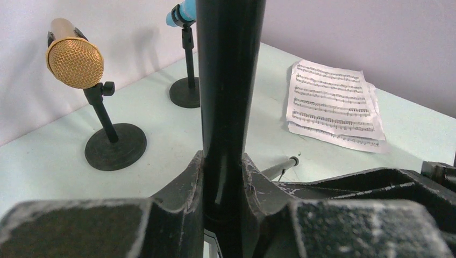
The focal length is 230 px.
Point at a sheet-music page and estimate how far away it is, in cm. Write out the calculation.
Position in the image: (333, 112)
Endpoints: (289, 96), (379, 115)
Apparent size = sqrt((379 - 289)^2 + (115 - 96)^2) = 92 px
Actual size ≈ 21.8 cm
Distance from the camera = focal length * actual size / apparent size = 230 * 21.8 / 92 = 54.5 cm
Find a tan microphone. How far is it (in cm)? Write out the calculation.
Position in the image: (75, 63)
Endpoints: (53, 74), (86, 39)
Apparent size = sqrt((86 - 53)^2 + (74 - 39)^2) = 48 px
Actual size ≈ 4.8 cm
Distance from the camera = focal length * actual size / apparent size = 230 * 4.8 / 48 = 23.0 cm
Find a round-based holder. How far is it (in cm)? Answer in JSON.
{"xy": [109, 156], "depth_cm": 42.2}
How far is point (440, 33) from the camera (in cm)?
53.1
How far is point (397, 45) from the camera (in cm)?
59.5
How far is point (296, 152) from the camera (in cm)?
46.7
